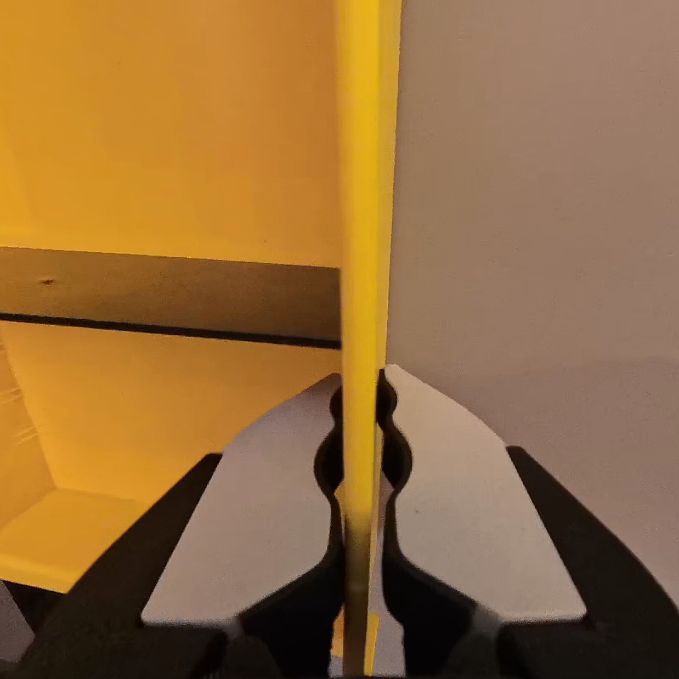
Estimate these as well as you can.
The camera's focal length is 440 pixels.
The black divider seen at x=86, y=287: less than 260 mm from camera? Yes.
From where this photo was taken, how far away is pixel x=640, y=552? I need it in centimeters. 17.0
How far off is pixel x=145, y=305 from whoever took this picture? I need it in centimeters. 13.8
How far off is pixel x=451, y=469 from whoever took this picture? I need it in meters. 0.087
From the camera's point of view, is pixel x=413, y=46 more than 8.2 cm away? Yes.
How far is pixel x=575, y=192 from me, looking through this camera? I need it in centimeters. 14.1
